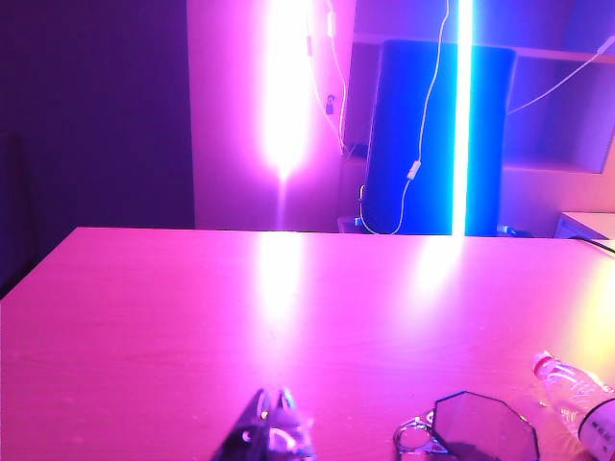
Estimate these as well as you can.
What is the depth value of the point at [329, 168] in m?
1.50 m
closer one? the point at [469, 28] / the point at [530, 20]
the point at [469, 28]
Checking: how far is the point at [75, 31] from my camera right now in m?
1.60 m
Check whether the distance from the camera to the point at [582, 336] exceeds 1 m. (Y/N)
N
What distance separates the point at [478, 142] from the camera in m?
1.31 m
I'd like the distance from the camera to the point at [188, 429]. Give it in m.
0.44 m
